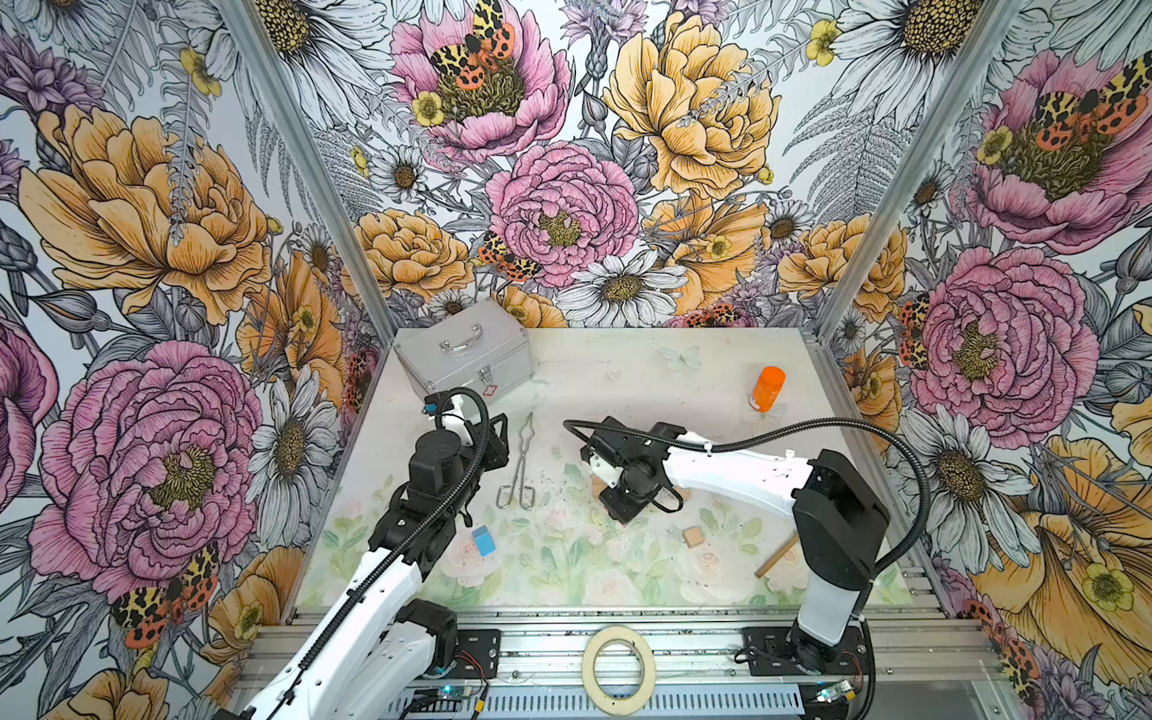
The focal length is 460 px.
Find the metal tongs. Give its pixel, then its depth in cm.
(527, 492), 93.2 cm
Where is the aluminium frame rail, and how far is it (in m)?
(495, 647), 0.753 m
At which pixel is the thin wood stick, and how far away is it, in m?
(778, 554), 0.859 m
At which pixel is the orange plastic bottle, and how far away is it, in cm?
(772, 379), 101.5 cm
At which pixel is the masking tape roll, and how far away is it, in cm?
(626, 632), 74.8 cm
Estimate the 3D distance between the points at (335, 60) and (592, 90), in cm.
44.2
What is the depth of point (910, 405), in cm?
95.9
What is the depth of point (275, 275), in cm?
81.0
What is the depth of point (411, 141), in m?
0.883
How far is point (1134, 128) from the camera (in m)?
0.568
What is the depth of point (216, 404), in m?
0.687
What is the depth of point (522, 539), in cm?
87.8
